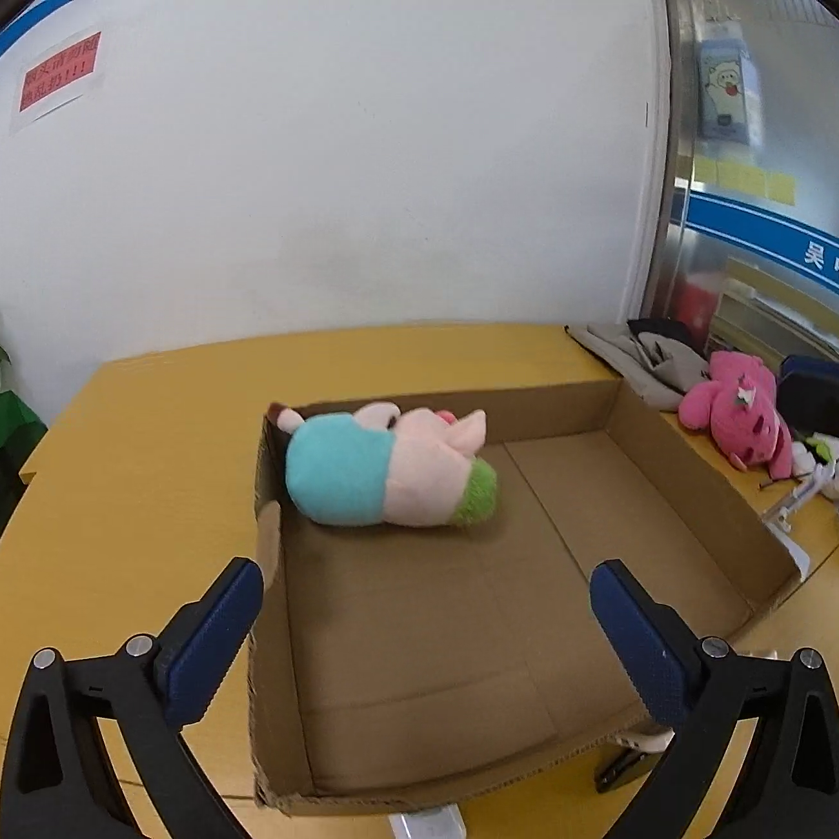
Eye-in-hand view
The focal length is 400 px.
To get the pink plush near (x=735, y=406) over to the cardboard box near (x=423, y=668), would it have to go right or left in the image? -> left
which way does the pink plush near (x=735, y=406) need to move to get to the plush pig near (x=355, y=470)? left or right? -> left
Compared with the cardboard box near (x=423, y=668), is the plush pig near (x=355, y=470) down or up in the picture? -> up
The pink plush near (x=735, y=406) stays put; to reach it, must the cardboard box near (x=423, y=668) move farther from the camera or closer to it? -> farther
To land on the pink plush near (x=735, y=406), should the cardboard box near (x=423, y=668) move up or down on screen? -> up
